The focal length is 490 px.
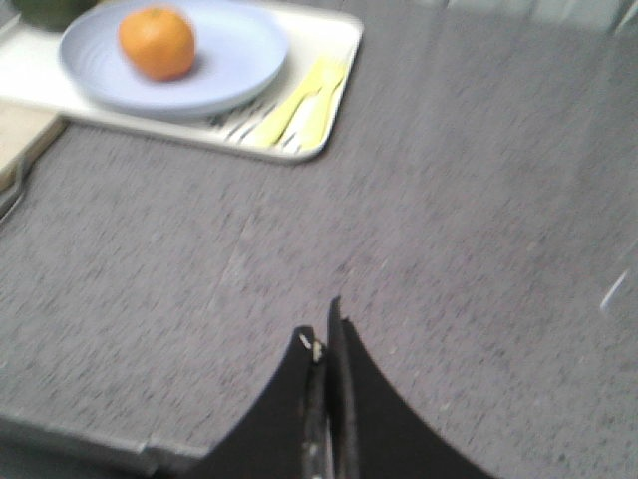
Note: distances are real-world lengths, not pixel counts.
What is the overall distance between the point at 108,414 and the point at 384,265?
0.679ft

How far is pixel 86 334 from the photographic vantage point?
1.035 feet

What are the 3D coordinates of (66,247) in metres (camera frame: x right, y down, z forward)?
(-0.182, 0.015, 0.361)

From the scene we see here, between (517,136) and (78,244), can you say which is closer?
(78,244)

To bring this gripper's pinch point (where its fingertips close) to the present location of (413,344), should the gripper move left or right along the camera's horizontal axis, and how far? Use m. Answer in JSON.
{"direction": "right", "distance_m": 0.062}

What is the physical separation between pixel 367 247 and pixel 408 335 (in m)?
0.079

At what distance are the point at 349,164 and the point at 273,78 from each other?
0.124m

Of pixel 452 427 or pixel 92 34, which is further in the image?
pixel 92 34

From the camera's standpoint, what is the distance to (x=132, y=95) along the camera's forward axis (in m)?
0.486

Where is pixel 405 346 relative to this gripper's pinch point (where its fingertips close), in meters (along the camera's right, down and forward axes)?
(0.056, 0.047, 0.209)

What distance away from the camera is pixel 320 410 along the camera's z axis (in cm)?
8.6

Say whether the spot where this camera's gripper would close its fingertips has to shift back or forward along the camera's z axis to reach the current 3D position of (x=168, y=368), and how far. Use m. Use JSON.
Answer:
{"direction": "forward", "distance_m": 0.188}

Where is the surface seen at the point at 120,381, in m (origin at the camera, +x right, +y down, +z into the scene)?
(-0.117, 0.092, 0.297)

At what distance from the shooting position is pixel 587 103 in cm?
54.9

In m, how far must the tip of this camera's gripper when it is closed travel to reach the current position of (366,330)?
0.220

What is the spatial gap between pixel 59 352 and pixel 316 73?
1.222 feet

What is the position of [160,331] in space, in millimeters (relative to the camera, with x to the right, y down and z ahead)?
(-101, 67, 320)

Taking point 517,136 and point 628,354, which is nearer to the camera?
point 628,354

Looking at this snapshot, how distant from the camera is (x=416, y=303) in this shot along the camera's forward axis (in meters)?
0.349

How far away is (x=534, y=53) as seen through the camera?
61.8 centimetres

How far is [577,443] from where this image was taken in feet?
0.952

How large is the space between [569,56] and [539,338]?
1.433ft

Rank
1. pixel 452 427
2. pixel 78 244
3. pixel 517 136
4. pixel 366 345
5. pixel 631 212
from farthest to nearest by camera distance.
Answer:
1. pixel 517 136
2. pixel 631 212
3. pixel 78 244
4. pixel 366 345
5. pixel 452 427

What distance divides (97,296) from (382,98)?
347 millimetres

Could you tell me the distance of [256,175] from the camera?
0.429m

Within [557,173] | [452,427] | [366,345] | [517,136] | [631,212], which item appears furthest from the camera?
[517,136]

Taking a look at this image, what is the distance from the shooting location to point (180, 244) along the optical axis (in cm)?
37.0
